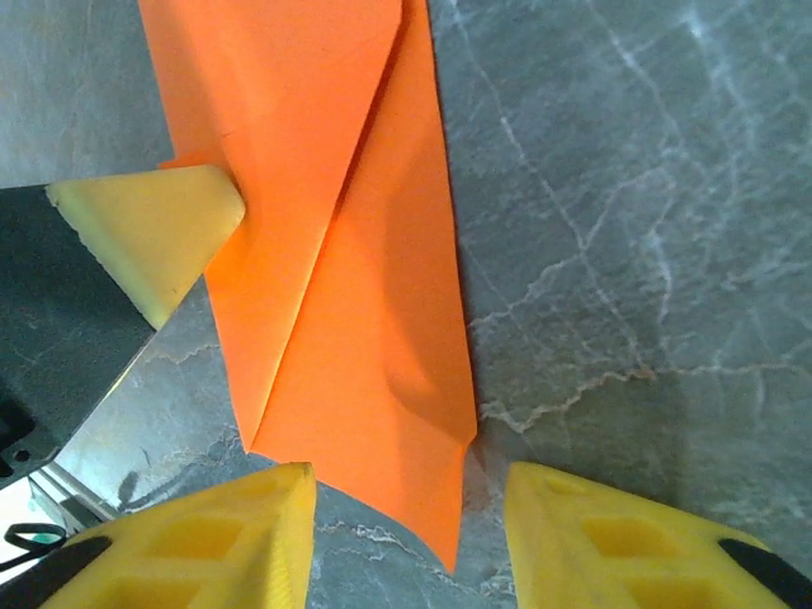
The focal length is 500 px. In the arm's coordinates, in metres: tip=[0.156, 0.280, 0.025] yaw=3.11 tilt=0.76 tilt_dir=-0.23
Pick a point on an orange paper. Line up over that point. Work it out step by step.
Orange paper: at (308, 98)
Where the gripper would land: (453, 458)
Gap right in the picture ≈ -0.041 m
Gap up in the picture ≈ 0.071 m
Picture right, in the arm's axes = (cos(yaw), sin(yaw)) = (cos(3.11), sin(3.11)) = (-1.000, 0.032)
Picture up, in the arm's axes = (-sin(yaw), cos(yaw)) = (-0.032, -1.000)
Move = gap right × picture right + gap up × picture up = -0.041 × (-1.000, 0.032) + 0.071 × (-0.032, -1.000) = (0.039, -0.072) m
Target = tip + move = (0.156, 0.280) + (0.039, -0.072) = (0.195, 0.208) m
Length of the move = √(0.039² + (-0.072)²) = 0.082 m
Already lined up (within 0.02 m)? 0.082 ≥ 0.02, so no
